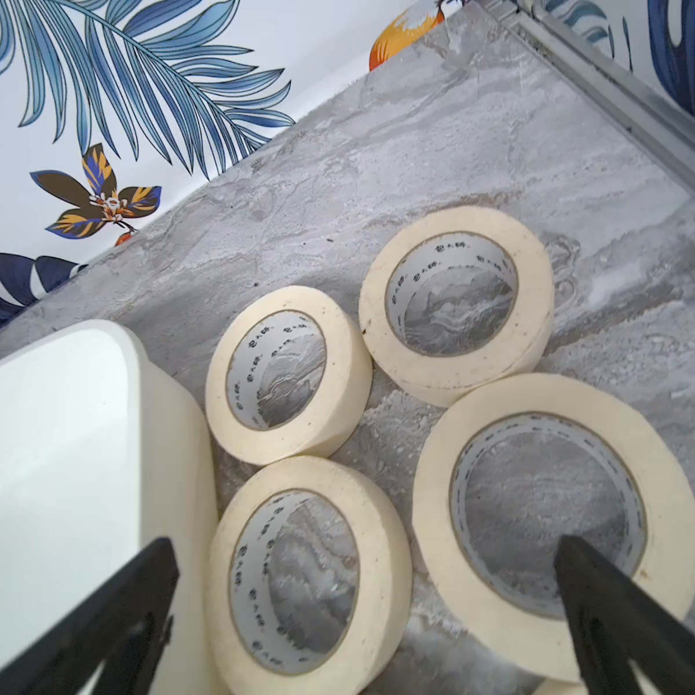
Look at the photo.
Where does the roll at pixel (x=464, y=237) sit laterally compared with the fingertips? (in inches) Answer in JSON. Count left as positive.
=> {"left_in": -2.3}
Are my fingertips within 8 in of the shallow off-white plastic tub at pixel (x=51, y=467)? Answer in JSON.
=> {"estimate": false}
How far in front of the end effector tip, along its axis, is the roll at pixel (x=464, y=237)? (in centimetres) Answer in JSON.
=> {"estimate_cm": 19.3}
